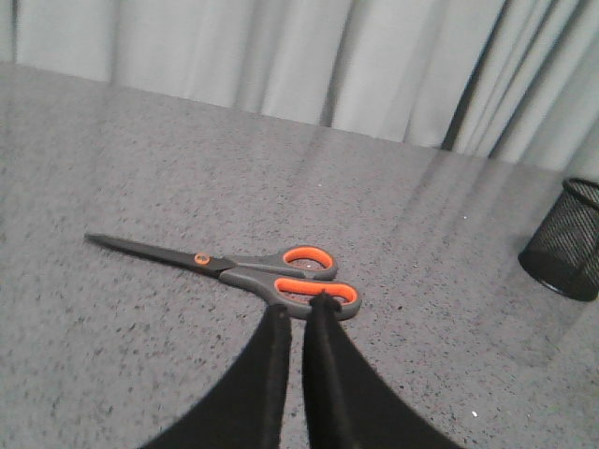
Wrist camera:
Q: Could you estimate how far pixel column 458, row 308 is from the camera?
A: ~15.3 inches
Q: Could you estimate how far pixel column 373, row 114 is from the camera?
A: ~27.4 inches
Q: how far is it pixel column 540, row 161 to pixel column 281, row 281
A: ~29.7 inches
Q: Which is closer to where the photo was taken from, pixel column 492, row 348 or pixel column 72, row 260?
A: pixel column 72, row 260
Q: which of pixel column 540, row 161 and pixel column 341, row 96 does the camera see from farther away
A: pixel column 540, row 161
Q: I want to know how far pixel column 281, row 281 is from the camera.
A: ~13.1 inches
